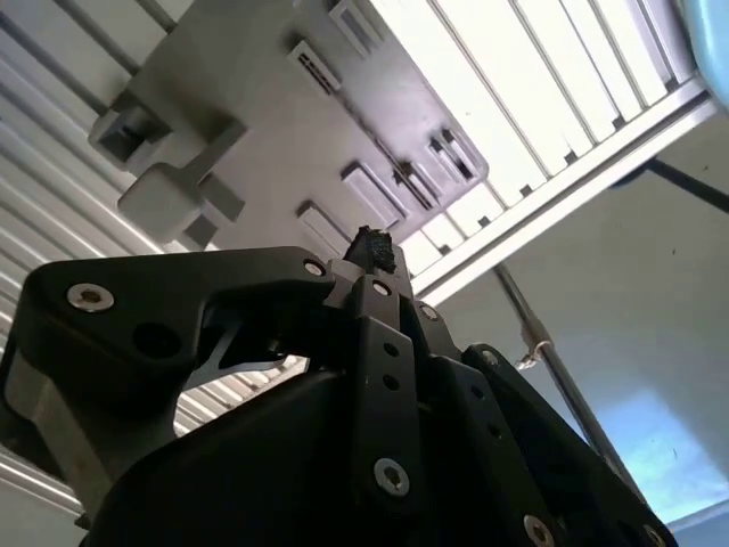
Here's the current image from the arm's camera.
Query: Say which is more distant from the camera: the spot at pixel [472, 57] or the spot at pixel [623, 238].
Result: spot at pixel [623, 238]
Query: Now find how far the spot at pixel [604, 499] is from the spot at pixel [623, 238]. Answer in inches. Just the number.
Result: 55.4
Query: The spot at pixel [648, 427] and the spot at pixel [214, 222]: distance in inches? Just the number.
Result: 75.9
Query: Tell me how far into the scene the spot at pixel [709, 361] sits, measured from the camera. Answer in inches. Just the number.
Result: 60.7
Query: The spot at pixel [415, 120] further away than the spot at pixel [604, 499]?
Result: Yes.
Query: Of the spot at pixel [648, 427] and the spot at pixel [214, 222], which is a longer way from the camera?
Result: spot at pixel [648, 427]
